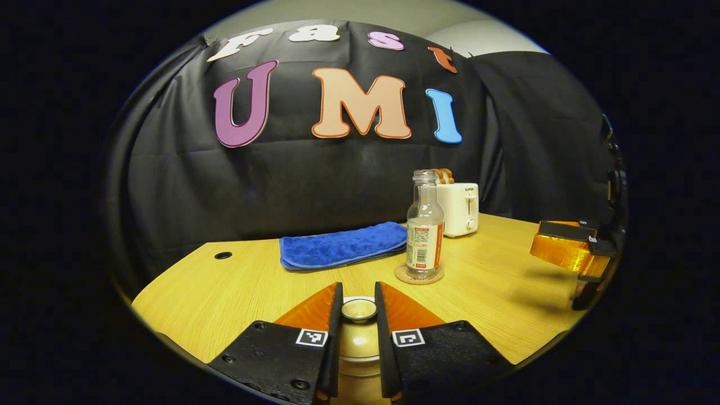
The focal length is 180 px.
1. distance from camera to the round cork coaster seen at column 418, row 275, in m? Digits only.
0.253
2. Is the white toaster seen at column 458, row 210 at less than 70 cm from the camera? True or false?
true
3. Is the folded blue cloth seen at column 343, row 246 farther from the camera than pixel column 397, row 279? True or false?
true
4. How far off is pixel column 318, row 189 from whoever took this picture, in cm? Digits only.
51.7
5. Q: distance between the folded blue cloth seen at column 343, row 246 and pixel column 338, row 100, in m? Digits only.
0.482
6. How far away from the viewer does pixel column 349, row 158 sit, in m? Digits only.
0.524
